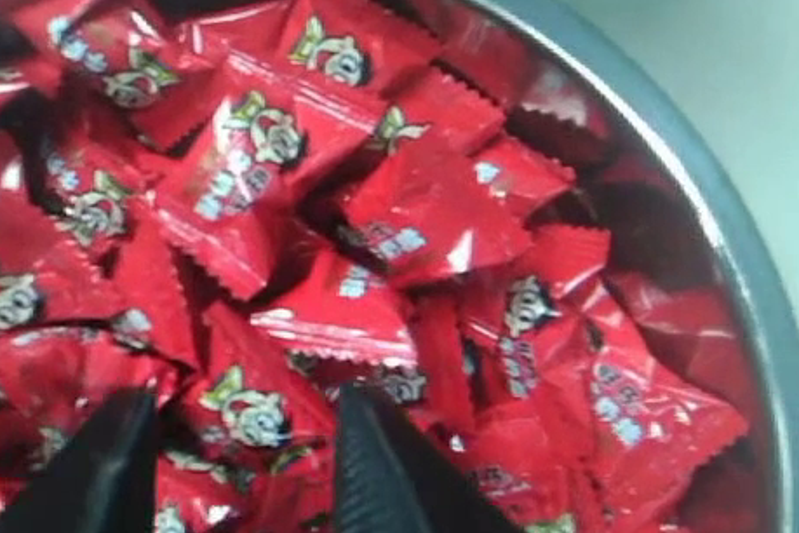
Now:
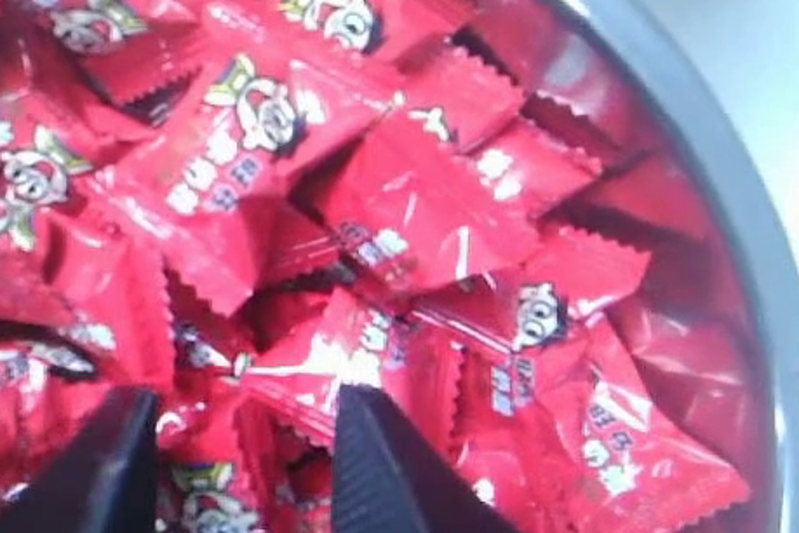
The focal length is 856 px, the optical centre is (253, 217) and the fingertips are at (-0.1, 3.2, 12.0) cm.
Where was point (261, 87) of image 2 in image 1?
[270, 115]
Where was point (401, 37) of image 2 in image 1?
[386, 71]
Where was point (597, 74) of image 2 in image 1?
[573, 88]
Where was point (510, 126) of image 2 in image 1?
[495, 140]
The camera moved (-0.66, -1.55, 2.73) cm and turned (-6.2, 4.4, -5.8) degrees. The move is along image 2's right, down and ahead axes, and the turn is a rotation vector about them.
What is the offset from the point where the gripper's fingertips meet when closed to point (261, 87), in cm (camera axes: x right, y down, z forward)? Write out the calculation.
In image 1: (270, 115)
Lens distortion: small
Corrected for the turn = (270, 115) rotated by (6.2, -4.4, 5.8) degrees = (219, 18)
Disparity in y = 18 - 87 = -69 px
Pixels from centre = 18 - 217 = -199 px
Depth = (focal length * move down - pixels from centre * move ahead) / disparity = (856 * (-1.55) - (-199) * 2.73) / (-69) = (-1326.8 - (-543.27)) / (-69) = -783.53 / (-69) = 11.4 cm
Right of the camera = (x - centre x) * depth / focal length = (261 - 253) * 11.4 / 856 = 0.1 cm
Down from the camera = (y - centre y) * depth / focal length = (87 - 217) * 11.4 / 856 = -1.7 cm
From the fingertips = (right, down, depth) - fingertips = (0.1, -1.7, 11.4) - (-0.1, 3.2, 12.0) = (0.2, -4.9, -0.6) cm
Is that point where the fingertips would close? no
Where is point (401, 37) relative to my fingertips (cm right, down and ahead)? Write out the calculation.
In image 1: (386, 71)
Lens distortion: small
Corrected for the turn = (386, 71) rotated by (6.2, -4.4, 5.8) degrees = (341, -13)
Disparity in x = 341 - 401 = -60 px
Pixels from centre = 341 - 253 = 88 px
Depth = (focal length * move right - pixels from centre * move ahead) / disparity = (856 * (-0.66) - 88 * 2.73) / (-60) = (-564.96 - 240.24) / (-60) = -805.2 / (-60) = 13.4 cm
Right of the camera = (x - centre x) * depth / focal length = (401 - 253) * 13.4 / 856 = 2.3 cm
Down from the camera = (y - centre y) * depth / focal length = (37 - 217) * 13.4 / 856 = -2.8 cm
From the fingertips = (right, down, depth) - fingertips = (2.3, -2.8, 13.4) - (-0.1, 3.2, 12.0) = (2.4, -6.0, 1.4) cm
Is that point where the fingertips would close? no
